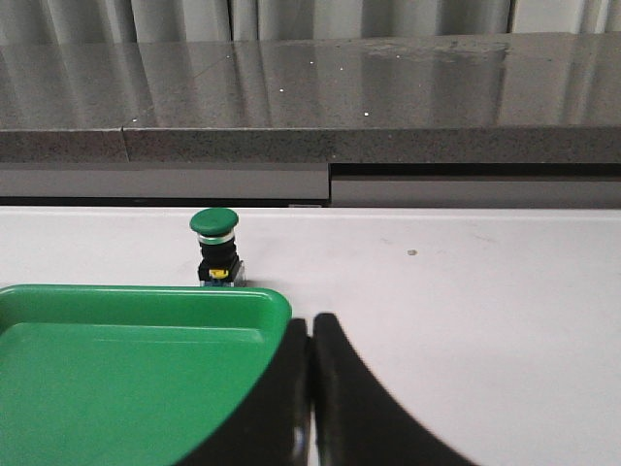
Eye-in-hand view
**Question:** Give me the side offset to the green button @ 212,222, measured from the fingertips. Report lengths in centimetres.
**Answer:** left by 8.0

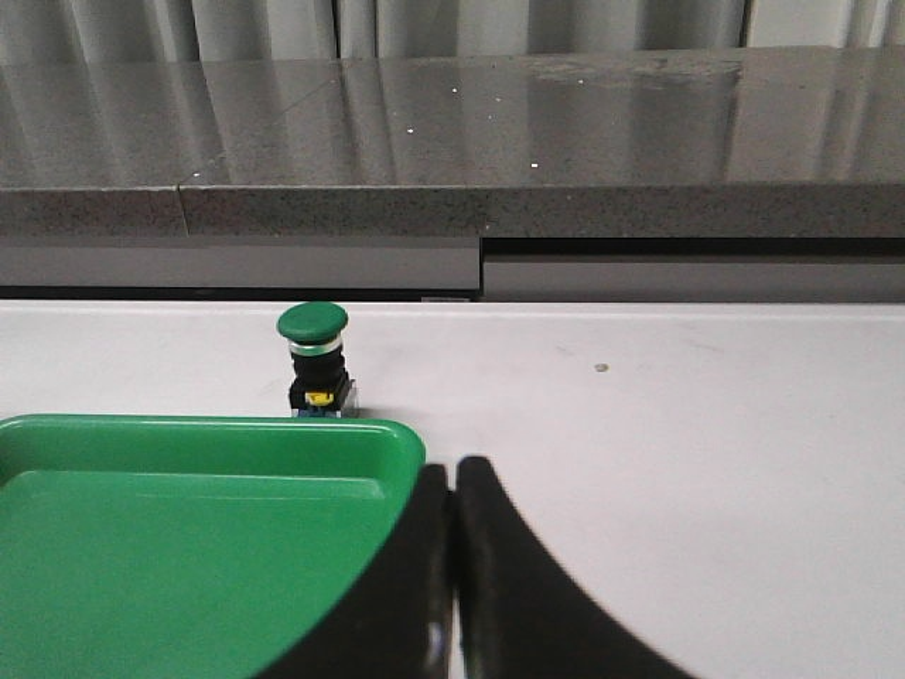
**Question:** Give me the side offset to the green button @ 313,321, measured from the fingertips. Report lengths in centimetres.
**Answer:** left by 7.8

